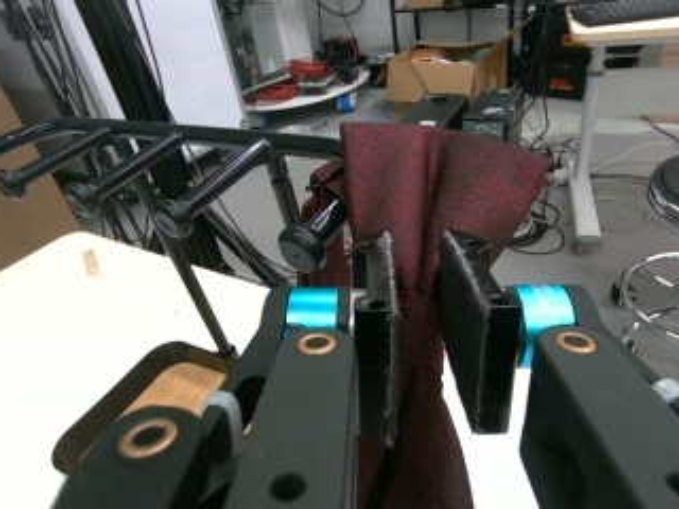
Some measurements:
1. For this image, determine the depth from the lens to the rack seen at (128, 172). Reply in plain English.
It's 17.1 cm away.
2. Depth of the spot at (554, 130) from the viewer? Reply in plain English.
It's about 208.7 cm away.
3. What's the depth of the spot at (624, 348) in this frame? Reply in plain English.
Looks like 6.6 cm.
